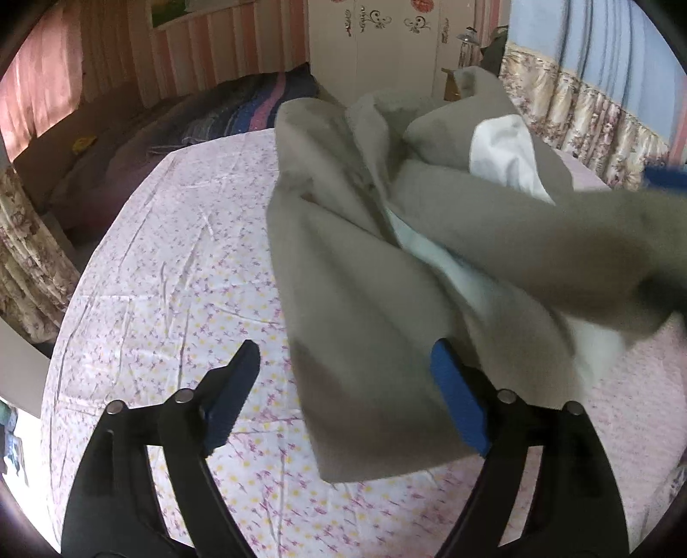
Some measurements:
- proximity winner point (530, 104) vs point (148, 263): Point (148, 263).
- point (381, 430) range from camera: 0.11m.
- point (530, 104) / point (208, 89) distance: 2.90m.
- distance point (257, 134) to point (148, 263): 0.31m.
